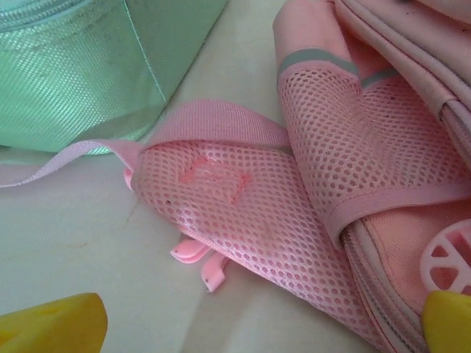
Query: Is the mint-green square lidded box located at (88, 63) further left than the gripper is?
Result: yep
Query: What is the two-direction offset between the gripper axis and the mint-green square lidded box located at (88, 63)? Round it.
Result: left 8 cm and up 6 cm
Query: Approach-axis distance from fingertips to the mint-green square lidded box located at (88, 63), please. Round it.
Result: approx. 9 cm
